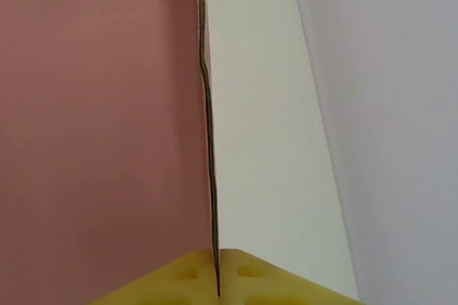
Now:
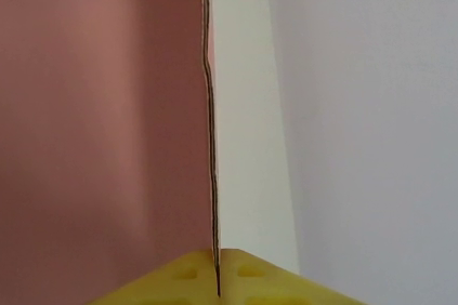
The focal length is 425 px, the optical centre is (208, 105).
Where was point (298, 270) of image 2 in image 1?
[350, 252]
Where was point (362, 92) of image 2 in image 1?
[400, 61]
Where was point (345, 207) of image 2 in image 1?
[394, 183]
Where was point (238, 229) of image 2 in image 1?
[273, 205]
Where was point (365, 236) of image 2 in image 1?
[418, 213]
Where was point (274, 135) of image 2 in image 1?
[311, 113]
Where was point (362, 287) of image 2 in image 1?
[419, 267]
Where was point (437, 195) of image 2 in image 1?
out of view
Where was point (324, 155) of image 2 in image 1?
[366, 130]
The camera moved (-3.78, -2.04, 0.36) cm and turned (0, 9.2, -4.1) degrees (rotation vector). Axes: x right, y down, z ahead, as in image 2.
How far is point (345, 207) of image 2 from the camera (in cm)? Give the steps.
Match in image 1: (394, 183)
Lens distortion: small
Without the rotation = (394, 183) rotated by (0, -9.2, 4.1) degrees = (312, 189)
Shift in x = 312 - 345 = -33 px
Pixels from centre = 312 - 208 = 104 px
Depth = (focal length · move right - pixels from centre · move ahead) / shift = (425 · (-3.78) - 104 · 0.36) / (-33) = (-1606.5 - 37.44) / (-33) = -1643.94 / (-33) = 49.8 cm
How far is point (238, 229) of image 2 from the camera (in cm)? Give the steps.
Match in image 1: (273, 205)
Lens distortion: small
Without the rotation = (273, 205) rotated by (0, -9.2, 4.1) degrees = (197, 206)
Shift in x = 197 - 238 = -41 px
Pixels from centre = 197 - 208 = -11 px
Depth = (focal length · move right - pixels from centre · move ahead) / shift = (425 · (-3.78) - (-11) · 0.36) / (-41) = (-1606.5 - (-3.96)) / (-41) = -1602.54 / (-41) = 39.1 cm
